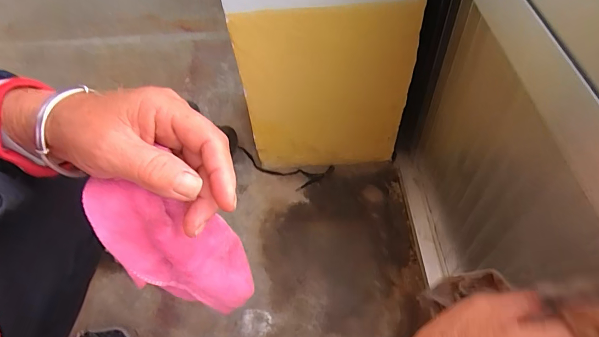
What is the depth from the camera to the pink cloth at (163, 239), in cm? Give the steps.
Opposite edges: (84, 213), (252, 277)
True size parallel to the image plane ≈ 14.3 cm
Apparent size = √((252 - 84)² + (277 - 213)²) = 180 px
Focal length ≈ 390 px
Depth = focal length · true size / apparent size = 390 · 14.3 / 180 = 31.0 cm
